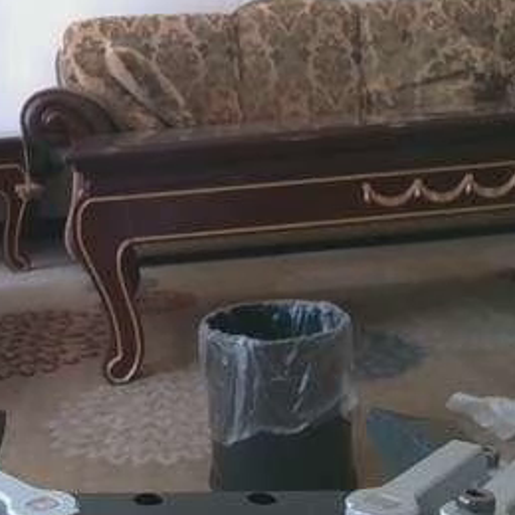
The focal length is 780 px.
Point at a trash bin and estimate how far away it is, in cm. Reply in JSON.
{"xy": [278, 369], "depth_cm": 107.1}
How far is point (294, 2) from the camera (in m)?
3.370
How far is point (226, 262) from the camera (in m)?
2.804
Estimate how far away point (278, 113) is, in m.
3.298
